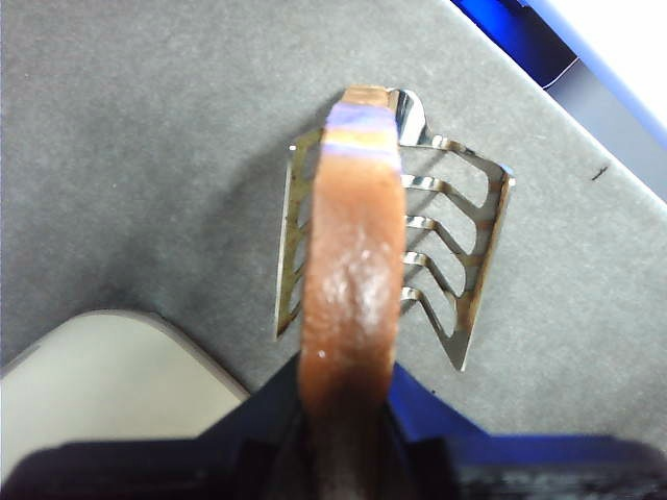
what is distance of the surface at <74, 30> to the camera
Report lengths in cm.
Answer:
About 20.9 cm.
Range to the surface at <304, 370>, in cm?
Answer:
About 8.4 cm.
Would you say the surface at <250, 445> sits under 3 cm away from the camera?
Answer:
No.
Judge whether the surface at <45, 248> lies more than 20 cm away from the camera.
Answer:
Yes.
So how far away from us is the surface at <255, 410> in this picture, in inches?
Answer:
About 3.5 in.
